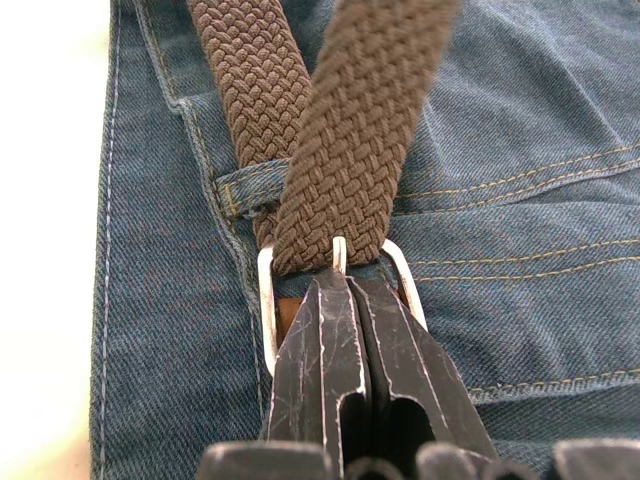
Estimate the camera's range to the braided belt near column 362, row 129. A rough figure will do. 10 centimeters
Need depth of the silver buckle near column 266, row 305 from the camera. A rough figure will do. 10 centimeters
What's the distance to the point at column 105, row 152 from the camera position? A rough figure will do. 13 centimeters
Give me the range from the camera to the point at column 202, row 344. A rough figure will do. 10 centimeters
Tell me which of the point at column 295, row 374 and the point at column 239, row 237 sits nearer to the lens. The point at column 295, row 374
The silver buckle near column 266, row 305 is how far from the braided belt near column 362, row 129? A rough figure will do. 5 centimeters
